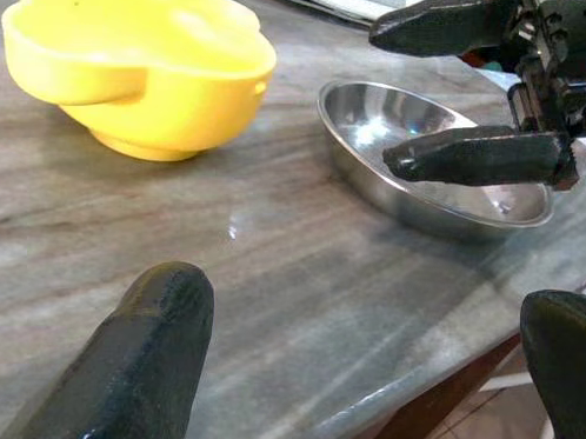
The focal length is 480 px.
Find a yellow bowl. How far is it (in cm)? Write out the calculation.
Position in the image: (182, 70)
Edge pixels: (11, 74), (270, 74)
Size in pixels = 270 - 11 = 259 px
True size: about 9.7 cm
Distance from the camera = focal length * true size / size in pixels = 480 * 9.7 / 259 = 18.0 cm
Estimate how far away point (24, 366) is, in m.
0.14
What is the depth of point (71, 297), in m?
0.16
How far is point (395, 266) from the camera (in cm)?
24.2
